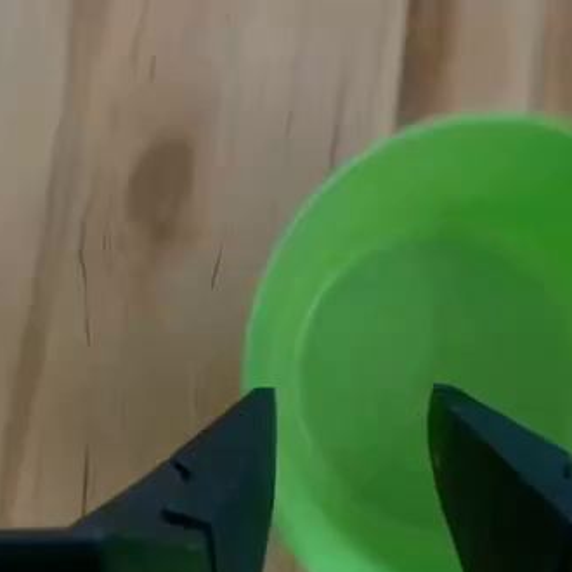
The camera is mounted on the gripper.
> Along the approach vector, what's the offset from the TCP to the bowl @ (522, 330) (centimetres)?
5.6
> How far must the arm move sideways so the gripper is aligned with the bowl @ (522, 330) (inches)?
right by 2.1
